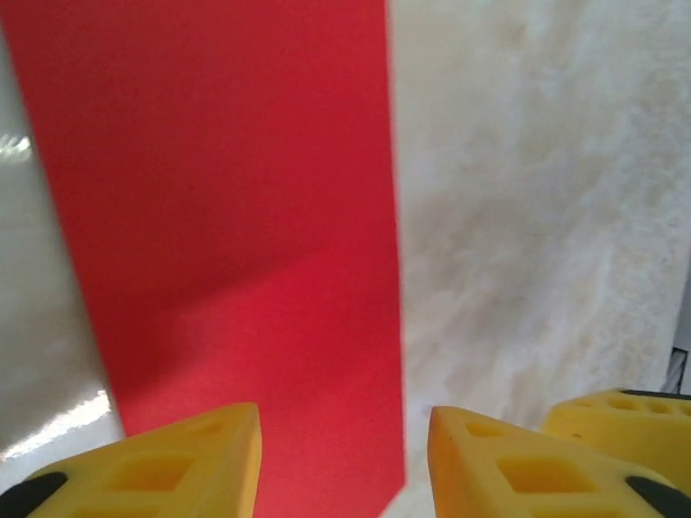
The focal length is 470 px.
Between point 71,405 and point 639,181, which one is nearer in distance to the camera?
point 71,405

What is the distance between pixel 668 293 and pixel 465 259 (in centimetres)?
38.0

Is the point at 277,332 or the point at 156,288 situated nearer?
the point at 156,288

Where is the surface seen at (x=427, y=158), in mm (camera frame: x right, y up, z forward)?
(28, 34, 158)

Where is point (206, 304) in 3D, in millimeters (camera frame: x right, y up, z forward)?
(-34, -11, 113)

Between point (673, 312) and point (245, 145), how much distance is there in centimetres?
53.8

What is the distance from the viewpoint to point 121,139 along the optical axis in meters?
0.092

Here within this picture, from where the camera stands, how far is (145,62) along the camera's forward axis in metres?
0.092

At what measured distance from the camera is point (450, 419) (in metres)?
0.082

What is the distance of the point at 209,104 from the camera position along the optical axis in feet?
0.337

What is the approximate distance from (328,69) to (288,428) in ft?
0.339

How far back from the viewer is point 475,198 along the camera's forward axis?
0.183 m

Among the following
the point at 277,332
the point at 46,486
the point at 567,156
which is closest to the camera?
the point at 46,486

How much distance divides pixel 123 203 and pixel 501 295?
0.170 meters

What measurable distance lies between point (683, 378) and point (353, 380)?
640 mm

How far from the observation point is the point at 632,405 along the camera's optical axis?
159 millimetres

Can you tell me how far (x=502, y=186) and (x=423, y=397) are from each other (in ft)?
0.303

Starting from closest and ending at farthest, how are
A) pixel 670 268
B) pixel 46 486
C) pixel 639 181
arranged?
pixel 46 486 → pixel 639 181 → pixel 670 268

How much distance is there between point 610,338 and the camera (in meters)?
0.353

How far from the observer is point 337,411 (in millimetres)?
155

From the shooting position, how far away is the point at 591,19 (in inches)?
8.60

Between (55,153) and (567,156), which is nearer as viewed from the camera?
(55,153)

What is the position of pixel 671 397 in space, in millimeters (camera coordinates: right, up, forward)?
(110, -47, 158)
